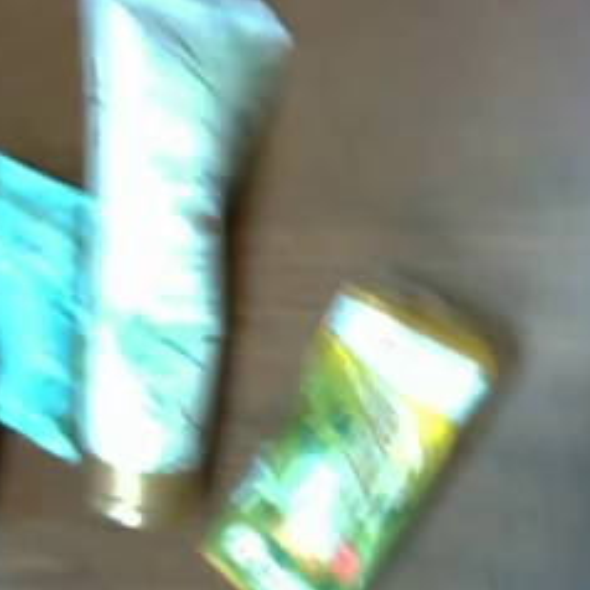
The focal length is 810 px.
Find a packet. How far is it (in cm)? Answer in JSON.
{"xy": [400, 370], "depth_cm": 26.9}
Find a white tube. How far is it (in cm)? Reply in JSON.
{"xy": [184, 38], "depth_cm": 29.7}
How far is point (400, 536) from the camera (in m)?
0.317
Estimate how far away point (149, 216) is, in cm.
30.5
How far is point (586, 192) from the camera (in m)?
0.270
